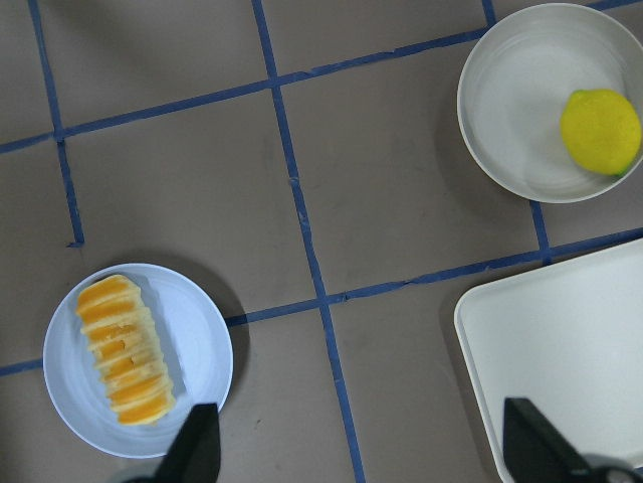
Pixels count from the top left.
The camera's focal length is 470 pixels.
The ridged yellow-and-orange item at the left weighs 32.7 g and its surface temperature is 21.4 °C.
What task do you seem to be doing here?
Moving food-like items between dishes
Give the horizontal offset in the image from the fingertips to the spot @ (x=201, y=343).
left: 5.6 inches
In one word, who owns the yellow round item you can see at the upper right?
Unknown
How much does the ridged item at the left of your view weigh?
The ridged item at the left weighs 32.7 g.
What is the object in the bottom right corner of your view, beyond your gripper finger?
It is a white, shallow rectangular tray with rounded corners.
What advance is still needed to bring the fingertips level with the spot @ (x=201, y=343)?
13.0 inches
